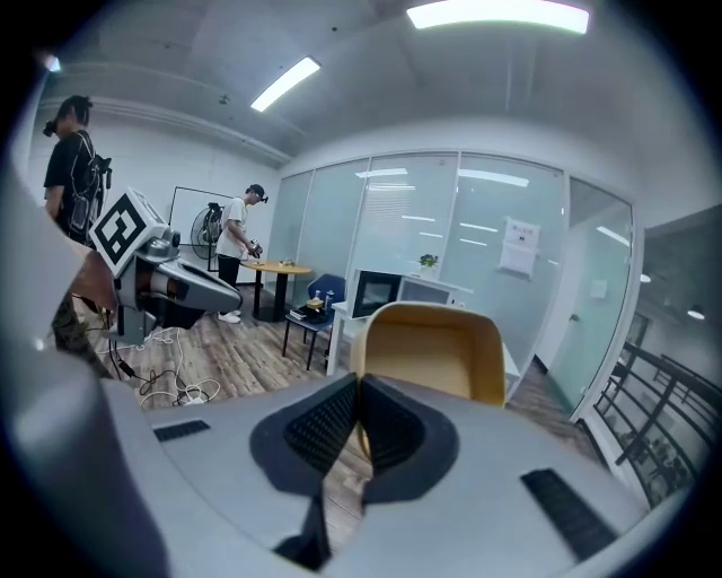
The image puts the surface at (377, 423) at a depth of 0.1 m.
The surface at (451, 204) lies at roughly 1.5 m from the camera.
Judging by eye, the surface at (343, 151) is 2.1 m from the camera.
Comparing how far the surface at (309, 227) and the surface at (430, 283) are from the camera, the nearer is the surface at (430, 283).
